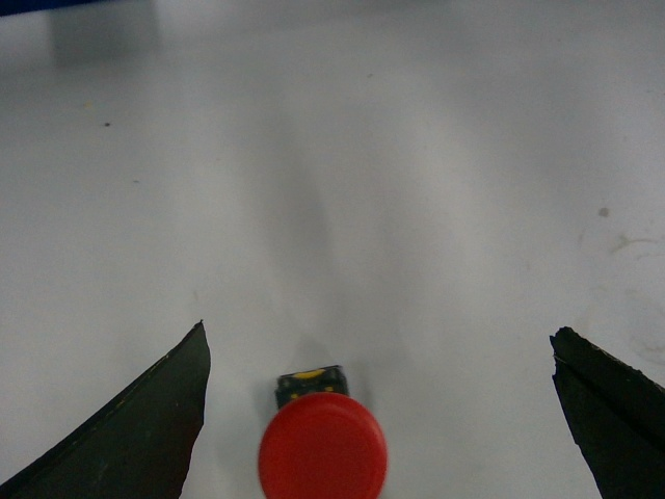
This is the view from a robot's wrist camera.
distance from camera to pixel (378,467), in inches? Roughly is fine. 5 inches.
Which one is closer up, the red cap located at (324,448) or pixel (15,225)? The red cap located at (324,448).
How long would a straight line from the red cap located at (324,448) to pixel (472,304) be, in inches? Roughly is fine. 4 inches.
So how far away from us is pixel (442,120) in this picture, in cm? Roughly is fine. 22 centimeters.
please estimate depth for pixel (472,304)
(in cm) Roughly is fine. 20 centimeters.
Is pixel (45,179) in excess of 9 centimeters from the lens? Yes.
